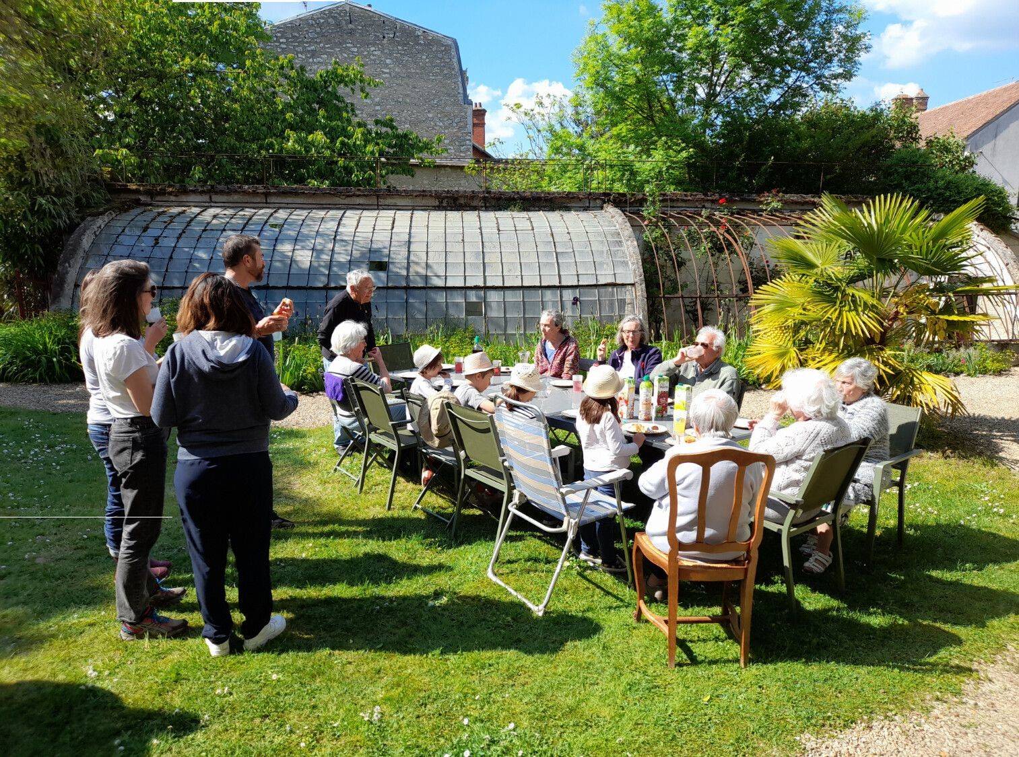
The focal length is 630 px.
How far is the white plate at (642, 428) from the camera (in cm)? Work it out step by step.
Edges: (622, 428), (668, 428)
Real span: about 34.0 cm
Apparent span = 668 - 622 = 46 px
Depth = focal length * real span / apparent span = 630 * 34.0 / 46 = 465.7 cm
